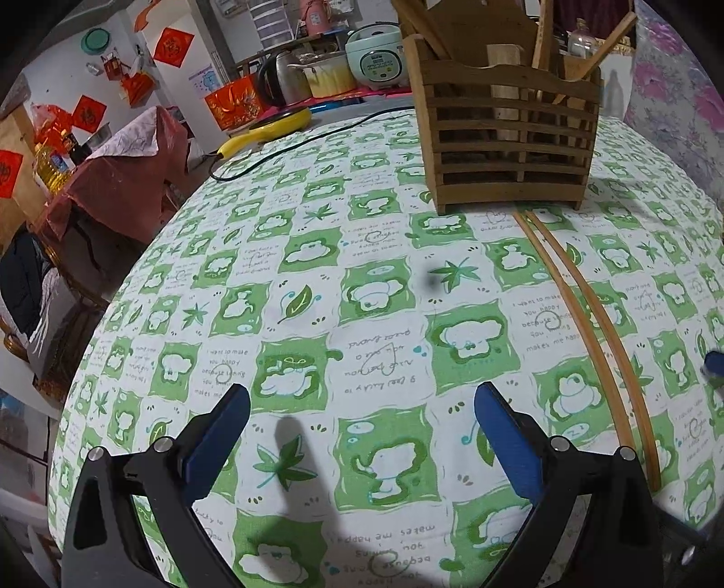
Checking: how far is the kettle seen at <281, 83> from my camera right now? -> 686 mm
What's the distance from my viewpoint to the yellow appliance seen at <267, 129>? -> 477 mm
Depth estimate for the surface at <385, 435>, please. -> 112 mm
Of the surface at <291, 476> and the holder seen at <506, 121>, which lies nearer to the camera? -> the surface at <291, 476>
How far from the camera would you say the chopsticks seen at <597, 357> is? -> 106 mm
